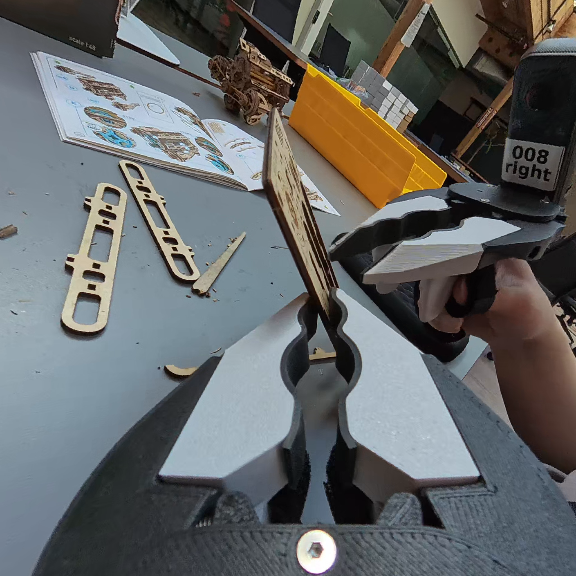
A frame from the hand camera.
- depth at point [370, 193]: 60 centimetres.
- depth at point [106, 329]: 17 centimetres.
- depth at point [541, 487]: 5 centimetres.
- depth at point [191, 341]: 18 centimetres.
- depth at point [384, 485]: 6 centimetres.
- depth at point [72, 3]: 37 centimetres.
